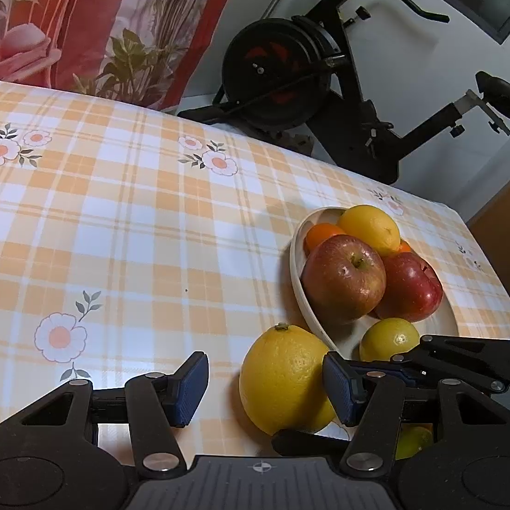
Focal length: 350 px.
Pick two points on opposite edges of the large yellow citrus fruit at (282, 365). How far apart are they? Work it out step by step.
Real size ≈ 5.1 cm
Opposite edges: (278, 324), (289, 428)
Apparent size = √((289 - 278)² + (428 - 324)²) = 105 px
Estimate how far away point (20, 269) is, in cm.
17.6
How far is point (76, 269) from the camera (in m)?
0.196
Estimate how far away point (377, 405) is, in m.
0.084
